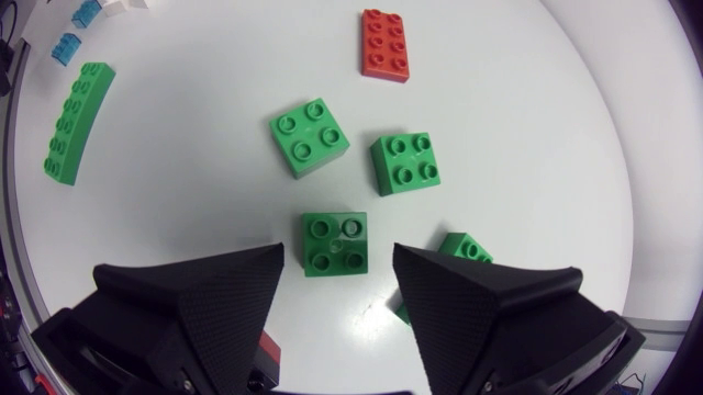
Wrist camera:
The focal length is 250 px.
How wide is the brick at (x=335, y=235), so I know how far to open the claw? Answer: 0.031 m
